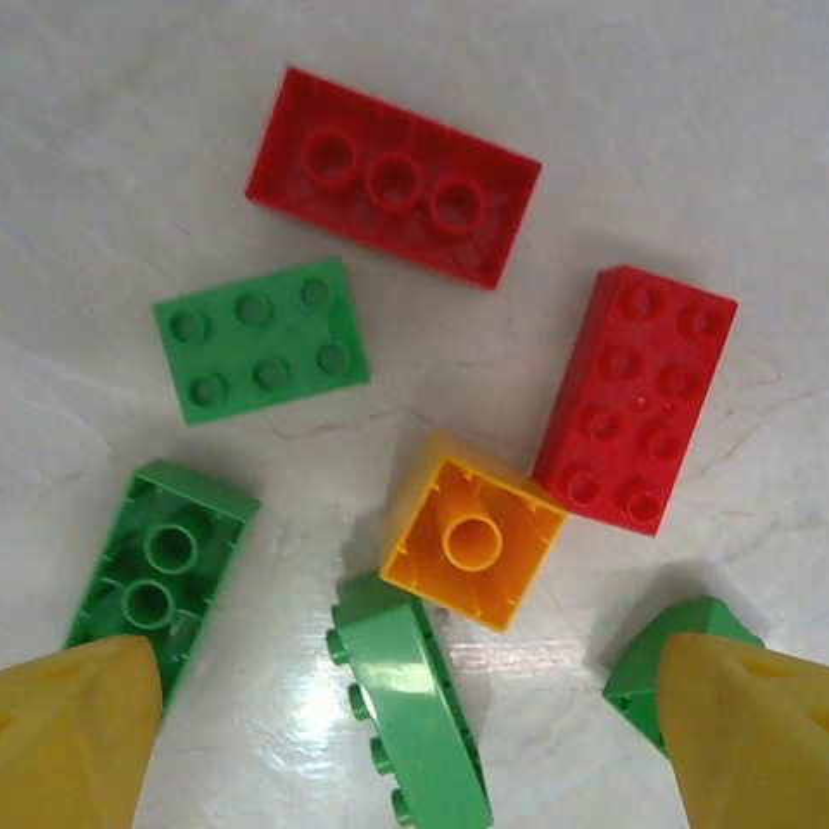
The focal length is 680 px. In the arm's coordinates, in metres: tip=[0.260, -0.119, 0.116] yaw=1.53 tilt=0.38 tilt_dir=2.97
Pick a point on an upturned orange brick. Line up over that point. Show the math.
Upturned orange brick: pixel (472, 536)
Going straight down, the gripper lands at: (391, 552)
Gap right in the image: about 0.019 m
Gap up in the image: about 0.002 m
Image right, in the arm's axes = (cos(yaw), sin(yaw)) = (cos(1.53), sin(1.53)) = (0.041, 0.999)
Image up, in the arm's axes = (-sin(yaw), cos(yaw)) = (-0.999, 0.041)
Move = gap right * image right + gap up * image up = 0.019 * (0.041, 0.999) + 0.002 * (-0.999, 0.041) = (-0.001, 0.019) m
Target = tip + move = (0.260, -0.119) + (-0.001, 0.019) = (0.259, -0.100) m
Length of the move = sqrt((-0.001)^2 + 0.019^2) = 0.019 m
Lined up to begin with (within 0.02 m)? 0.019 < 0.02, so yes
